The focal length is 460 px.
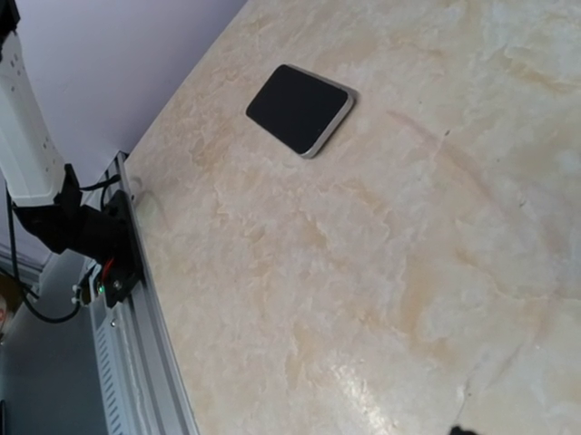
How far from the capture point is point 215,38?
2.357 ft

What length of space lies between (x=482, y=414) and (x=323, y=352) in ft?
0.392

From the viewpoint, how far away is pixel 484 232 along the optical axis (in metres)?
0.268

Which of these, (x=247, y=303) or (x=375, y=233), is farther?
(x=247, y=303)

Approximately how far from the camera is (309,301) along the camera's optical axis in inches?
13.48

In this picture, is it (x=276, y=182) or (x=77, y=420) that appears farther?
(x=77, y=420)

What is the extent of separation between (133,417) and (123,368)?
6.5 centimetres

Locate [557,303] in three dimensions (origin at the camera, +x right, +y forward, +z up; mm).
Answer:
(143, 221, -45)

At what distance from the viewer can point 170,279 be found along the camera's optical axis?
49.0 centimetres

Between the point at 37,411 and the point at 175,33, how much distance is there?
61.2cm

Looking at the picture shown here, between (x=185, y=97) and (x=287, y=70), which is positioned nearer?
(x=287, y=70)

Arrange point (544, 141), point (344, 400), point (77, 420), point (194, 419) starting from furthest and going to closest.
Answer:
1. point (77, 420)
2. point (194, 419)
3. point (344, 400)
4. point (544, 141)

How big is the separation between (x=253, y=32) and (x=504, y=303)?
1.626ft

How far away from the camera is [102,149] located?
76.0 cm

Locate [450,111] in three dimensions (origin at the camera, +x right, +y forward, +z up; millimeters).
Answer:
(120, 322, 78)

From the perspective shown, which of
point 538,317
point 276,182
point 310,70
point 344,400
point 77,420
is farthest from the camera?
point 77,420

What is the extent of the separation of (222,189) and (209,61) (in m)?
0.274

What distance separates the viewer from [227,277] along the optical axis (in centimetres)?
42.1

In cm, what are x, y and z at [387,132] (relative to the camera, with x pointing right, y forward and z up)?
(7.9, 35.7, 6.7)

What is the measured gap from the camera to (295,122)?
428 millimetres

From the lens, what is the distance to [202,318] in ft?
1.385

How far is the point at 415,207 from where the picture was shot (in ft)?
1.020

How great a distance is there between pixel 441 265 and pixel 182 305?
0.272 m
